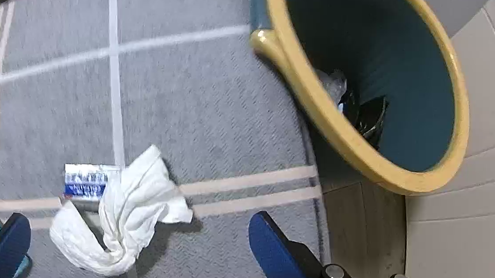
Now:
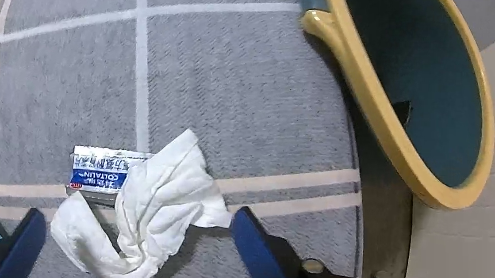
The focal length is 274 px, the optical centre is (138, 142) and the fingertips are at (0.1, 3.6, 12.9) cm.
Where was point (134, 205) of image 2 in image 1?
[112, 209]
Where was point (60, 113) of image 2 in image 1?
[53, 139]
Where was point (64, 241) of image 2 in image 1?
[61, 243]
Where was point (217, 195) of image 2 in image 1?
[179, 196]
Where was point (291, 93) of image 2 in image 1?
[243, 106]
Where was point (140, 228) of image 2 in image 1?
[119, 227]
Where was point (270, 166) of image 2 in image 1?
[228, 170]
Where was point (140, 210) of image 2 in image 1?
[117, 212]
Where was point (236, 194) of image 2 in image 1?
[199, 196]
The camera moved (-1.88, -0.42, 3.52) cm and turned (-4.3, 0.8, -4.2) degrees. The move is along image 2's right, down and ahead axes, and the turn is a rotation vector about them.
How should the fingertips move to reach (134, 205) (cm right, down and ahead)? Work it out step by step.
In image 1: (112, 209)
Lens distortion: small
Without the rotation = (112, 209) rotated by (4.3, -0.8, 4.2) degrees = (105, 185)
Shift in x = 105 - 134 = -29 px
Pixels from centre = 105 - 138 = -33 px
Depth = (focal length × move right - pixels from centre × move ahead) / shift = (274 × (-1.88) - (-33) × 3.52) / (-29) = (-515.12 - (-116.16)) / (-29) = -398.96 / (-29) = 13.8 cm
Right of the camera = (x - centre x) × depth / focal length = (134 - 138) × 13.8 / 274 = -0.2 cm
Down from the camera = (y - centre y) × depth / focal length = (205 - 142) × 13.8 / 274 = 3.2 cm
From the fingertips = (right, down, depth) - fingertips = (-0.2, 3.2, 13.8) - (0.1, 3.6, 12.9) = (-0.3, -0.4, 0.9) cm
Is that point where the fingertips would close? maybe
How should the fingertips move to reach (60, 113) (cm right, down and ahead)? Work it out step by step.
In image 1: (53, 139)
Lens distortion: too large to triangulate
Estimated depth ≈ 16.7 cm
Right of the camera = (x - centre x) × depth / focal length = (60 - 138) × 16.7 / 274 = -4.8 cm
Down from the camera = (y - centre y) × depth / focal length = (113 - 142) × 16.7 / 274 = -1.8 cm
From the fingertips = (right, down, depth) - fingertips = (-4.8, -1.8, 16.7) - (0.1, 3.6, 12.9) = (-4.9, -5.4, 3.8) cm
Is that point where the fingertips would close? no
